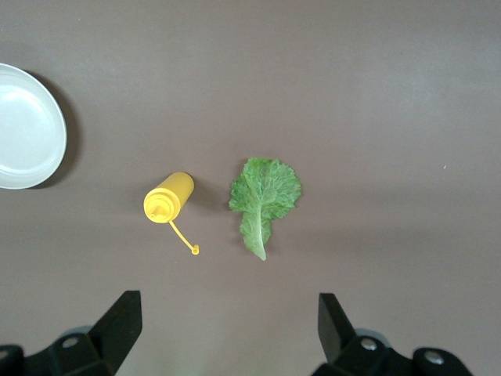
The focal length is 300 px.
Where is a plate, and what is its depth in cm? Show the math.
Pixel: (32, 121)
Edges: (33, 77), (33, 186)
Apparent size = 186 - 77 = 109 px
True size ≈ 17.5 cm
Depth = focal length · true size / apparent size = 300 · 17.5 / 109 = 48.2 cm
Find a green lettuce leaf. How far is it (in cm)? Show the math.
Pixel: (267, 188)
Edges: (242, 234), (281, 163)
Apparent size = √((281 - 242)² + (234 - 163)²) = 81 px
True size ≈ 14.0 cm
Depth = focal length · true size / apparent size = 300 · 14.0 / 81 = 51.9 cm
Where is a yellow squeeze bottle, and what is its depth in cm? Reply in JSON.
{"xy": [164, 201], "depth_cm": 38.3}
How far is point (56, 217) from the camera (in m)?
0.541
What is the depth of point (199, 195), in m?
0.534
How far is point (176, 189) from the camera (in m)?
0.423
